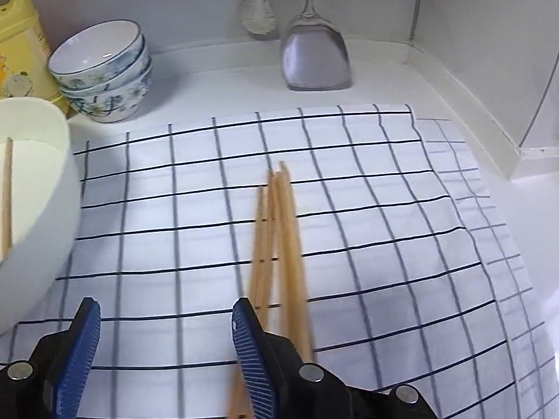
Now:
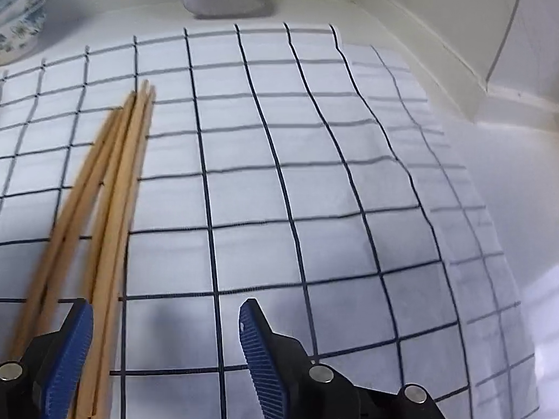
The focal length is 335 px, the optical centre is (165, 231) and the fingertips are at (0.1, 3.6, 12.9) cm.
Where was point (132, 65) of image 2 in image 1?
[259, 141]
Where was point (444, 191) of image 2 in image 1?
[493, 247]
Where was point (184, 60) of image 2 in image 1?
[303, 139]
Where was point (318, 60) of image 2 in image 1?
[403, 140]
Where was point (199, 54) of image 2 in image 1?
[313, 133]
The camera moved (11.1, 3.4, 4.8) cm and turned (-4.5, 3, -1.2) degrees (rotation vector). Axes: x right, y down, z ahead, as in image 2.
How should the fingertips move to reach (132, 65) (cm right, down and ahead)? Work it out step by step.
In image 1: (259, 141)
Lens distortion: too large to triangulate
Depth by eye ≈ 27.1 cm
Right of the camera ≈ -3.0 cm
Down from the camera ≈ -14.8 cm
From the fingertips = (right, down, depth) − fingertips = (-3.0, -14.8, 27.1) − (0.1, 3.6, 12.9) = (-3.1, -18.4, 14.2) cm
Between the fingers? no
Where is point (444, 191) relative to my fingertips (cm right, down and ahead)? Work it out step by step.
In image 1: (493, 247)
Lens distortion: too large to triangulate
Depth by eye ≈ 17.6 cm
Right of the camera ≈ 19.9 cm
Down from the camera ≈ -2.9 cm
From the fingertips = (right, down, depth) − fingertips = (19.9, -2.9, 17.6) − (0.1, 3.6, 12.9) = (19.8, -6.5, 4.7) cm
Between the fingers? no
